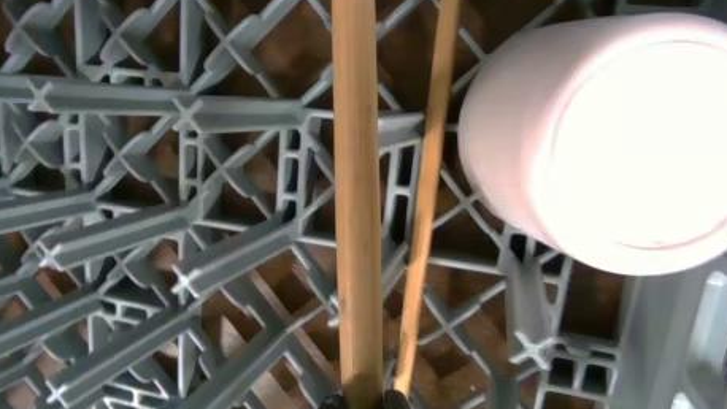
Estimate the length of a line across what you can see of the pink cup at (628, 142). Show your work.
Physical size ≈ 5.7 cm
Edge pixels: (619, 17), (638, 275)
Size in pixels = sqrt((638 - 619)^2 + (275 - 17)^2) = 259 px
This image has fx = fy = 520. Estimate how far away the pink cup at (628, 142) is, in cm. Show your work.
Distance from the camera = focal length * physical size / size in pixels = 520 * 5.7 / 259 = 11.4 cm
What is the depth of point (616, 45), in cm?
10.7
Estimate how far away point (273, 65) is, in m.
0.23
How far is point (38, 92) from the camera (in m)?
0.16
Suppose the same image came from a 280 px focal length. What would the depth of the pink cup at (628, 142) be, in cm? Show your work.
Distance from the camera = focal length * physical size / size in pixels = 280 * 5.7 / 259 = 6.2 cm
